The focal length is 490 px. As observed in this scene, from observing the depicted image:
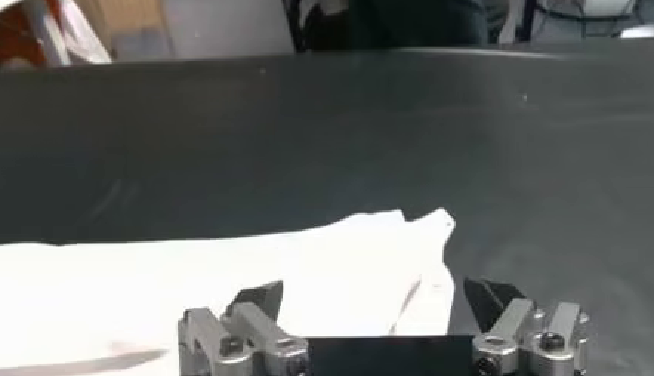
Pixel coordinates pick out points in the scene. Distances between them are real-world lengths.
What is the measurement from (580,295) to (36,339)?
1.046 ft

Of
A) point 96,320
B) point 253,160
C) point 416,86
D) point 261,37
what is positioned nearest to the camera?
point 96,320

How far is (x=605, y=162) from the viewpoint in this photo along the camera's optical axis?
386 mm

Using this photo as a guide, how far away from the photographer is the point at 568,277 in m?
0.305

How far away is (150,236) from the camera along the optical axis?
0.377 meters

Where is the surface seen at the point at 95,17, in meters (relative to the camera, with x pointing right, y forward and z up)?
(-0.999, 2.128, 0.740)

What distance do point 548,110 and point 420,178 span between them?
15.9 centimetres

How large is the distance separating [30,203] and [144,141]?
109 millimetres

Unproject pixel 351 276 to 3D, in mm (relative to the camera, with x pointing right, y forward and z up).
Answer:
(15, 286, -51)

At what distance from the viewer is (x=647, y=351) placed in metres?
0.263

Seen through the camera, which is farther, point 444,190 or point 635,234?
point 444,190

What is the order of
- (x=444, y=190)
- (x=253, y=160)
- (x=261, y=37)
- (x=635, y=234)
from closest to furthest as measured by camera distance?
(x=635, y=234), (x=444, y=190), (x=253, y=160), (x=261, y=37)

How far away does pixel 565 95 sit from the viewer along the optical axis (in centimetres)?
46.5

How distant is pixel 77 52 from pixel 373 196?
1160mm

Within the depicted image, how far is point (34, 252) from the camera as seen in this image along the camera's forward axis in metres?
0.352

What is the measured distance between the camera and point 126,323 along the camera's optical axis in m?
0.293

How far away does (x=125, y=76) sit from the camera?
58.7cm

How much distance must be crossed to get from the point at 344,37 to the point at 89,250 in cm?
134.9

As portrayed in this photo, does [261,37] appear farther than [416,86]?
Yes

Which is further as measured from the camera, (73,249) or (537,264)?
(73,249)

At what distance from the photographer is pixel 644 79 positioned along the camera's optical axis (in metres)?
0.475

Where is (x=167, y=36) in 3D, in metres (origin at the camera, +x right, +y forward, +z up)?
(-0.878, 2.718, 0.841)

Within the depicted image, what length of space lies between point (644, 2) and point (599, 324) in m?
2.968
